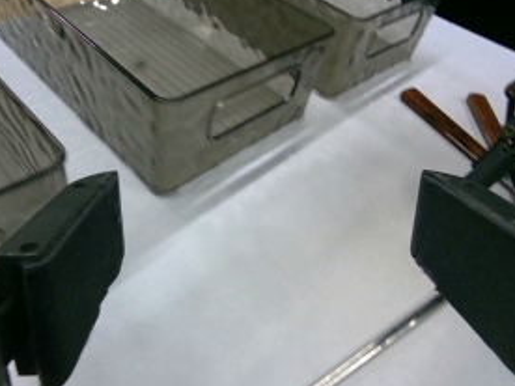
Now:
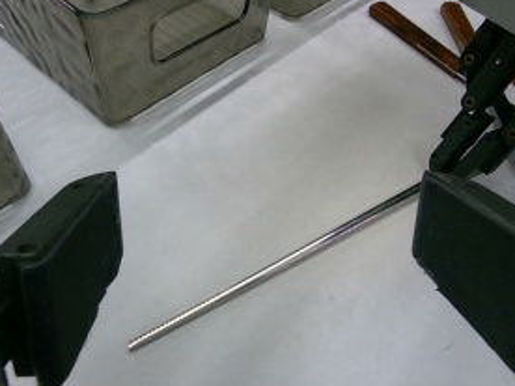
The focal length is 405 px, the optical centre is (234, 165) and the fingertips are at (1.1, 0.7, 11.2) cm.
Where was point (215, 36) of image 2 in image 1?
[264, 115]
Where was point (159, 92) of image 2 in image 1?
[206, 164]
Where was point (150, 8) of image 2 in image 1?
[215, 93]
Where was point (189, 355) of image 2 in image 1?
out of view
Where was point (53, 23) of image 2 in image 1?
[120, 97]
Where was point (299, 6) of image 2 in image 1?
[336, 86]
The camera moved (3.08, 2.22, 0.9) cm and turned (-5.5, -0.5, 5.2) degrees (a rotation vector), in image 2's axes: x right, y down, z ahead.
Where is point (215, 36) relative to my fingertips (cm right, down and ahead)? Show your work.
Same point in image 1: (264, 115)
Lens distortion: small
Corrected for the turn = (264, 115) rotated by (5.5, 0.5, -5.2) degrees = (262, 72)
Parallax in x = 262 - 215 = 47 px
Pixels from centre = 262 - 234 = 28 px
Depth = (focal length * move right - pixels from centre * move ahead) / parallax = (405 * 3.08 - 28 * 0.9) / 47 = (1247.4 - 25.2) / 47 = 1222.2 / 47 = 26.0 cm
Right of the camera = (x - centre x) * depth / focal length = (215 - 234) * 26.0 / 405 = -1.2 cm
Down from the camera = (y - centre y) * depth / focal length = (36 - 165) * 26.0 / 405 = -8.3 cm
Offset = (right, down, depth) - fingertips = (-1.2, -8.3, 26.0) - (1.1, 0.7, 11.2) = (-2.3, -9.0, 14.8) cm
Would closing now pinch that exact spot? no
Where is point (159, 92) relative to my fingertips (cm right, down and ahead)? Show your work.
Same point in image 1: (206, 164)
Lens distortion: small
Corrected for the turn = (206, 164) rotated by (5.5, 0.5, -5.2) degrees = (208, 127)
Parallax in x = 208 - 159 = 49 px
Pixels from centre = 208 - 234 = -26 px
Depth = (focal length * move right - pixels from centre * move ahead) / parallax = (405 * 3.08 - (-26) * 0.9) / 49 = (1247.4 - (-23.4)) / 49 = 1270.8 / 49 = 25.9 cm
Right of the camera = (x - centre x) * depth / focal length = (159 - 234) * 25.9 / 405 = -4.8 cm
Down from the camera = (y - centre y) * depth / focal length = (92 - 165) * 25.9 / 405 = -4.7 cm
Offset = (right, down, depth) - fingertips = (-4.8, -4.7, 25.9) - (1.1, 0.7, 11.2) = (-5.9, -5.4, 14.7) cm
Would closing now pinch that exact spot? no
